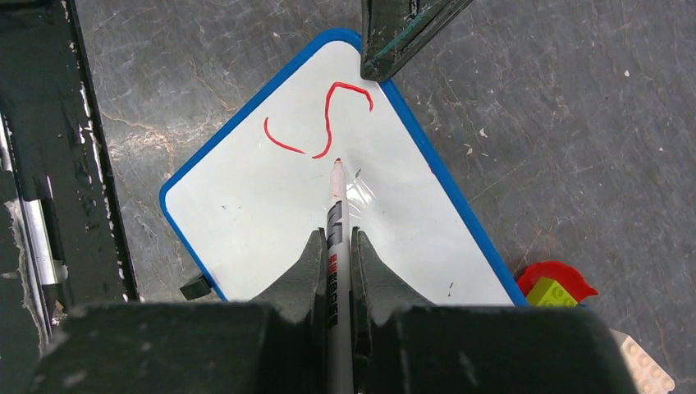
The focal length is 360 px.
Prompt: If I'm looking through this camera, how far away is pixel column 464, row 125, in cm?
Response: 36.4 centimeters

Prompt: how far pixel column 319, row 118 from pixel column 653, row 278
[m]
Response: 0.444 meters

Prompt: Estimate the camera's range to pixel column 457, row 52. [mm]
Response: 365 millimeters

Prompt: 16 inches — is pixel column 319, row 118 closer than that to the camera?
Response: yes

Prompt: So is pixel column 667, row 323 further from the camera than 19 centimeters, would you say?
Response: yes

